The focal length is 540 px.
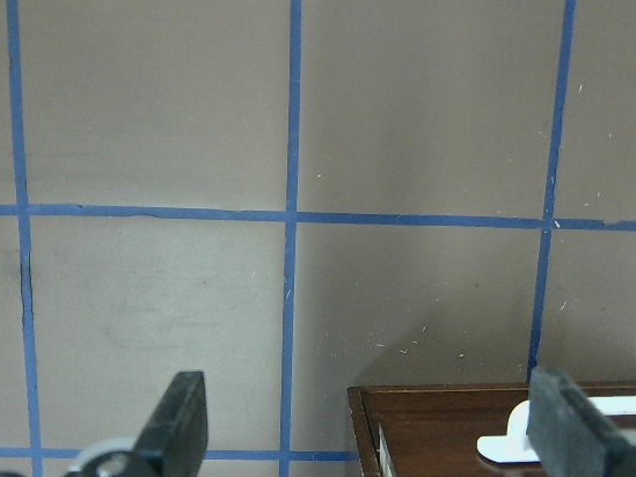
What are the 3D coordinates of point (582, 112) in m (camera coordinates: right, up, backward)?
(0.241, 0.115, -0.490)

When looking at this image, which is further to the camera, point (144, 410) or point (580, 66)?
point (144, 410)

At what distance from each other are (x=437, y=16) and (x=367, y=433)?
0.36 metres

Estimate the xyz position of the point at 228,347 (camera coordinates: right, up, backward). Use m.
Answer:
(-0.084, -0.103, -0.512)

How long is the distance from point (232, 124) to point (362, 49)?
13.2cm

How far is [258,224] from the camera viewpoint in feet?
1.63

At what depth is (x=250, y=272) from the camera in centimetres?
50.2

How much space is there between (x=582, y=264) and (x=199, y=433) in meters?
0.47

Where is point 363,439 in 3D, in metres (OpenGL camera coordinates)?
(0.035, -0.156, -0.419)

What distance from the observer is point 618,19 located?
1.570 feet

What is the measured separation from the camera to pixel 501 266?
0.51 meters

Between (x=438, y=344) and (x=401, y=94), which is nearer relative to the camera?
(x=401, y=94)

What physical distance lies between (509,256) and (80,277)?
39.8 centimetres

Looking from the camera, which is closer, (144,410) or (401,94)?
(401,94)

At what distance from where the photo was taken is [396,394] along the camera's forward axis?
19.82 inches

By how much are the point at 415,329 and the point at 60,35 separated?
0.41 m

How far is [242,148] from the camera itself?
486 mm

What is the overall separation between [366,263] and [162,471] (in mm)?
404

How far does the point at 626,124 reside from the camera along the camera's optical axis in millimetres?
493

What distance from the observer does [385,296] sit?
50.9 centimetres

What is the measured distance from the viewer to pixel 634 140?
49.5 centimetres
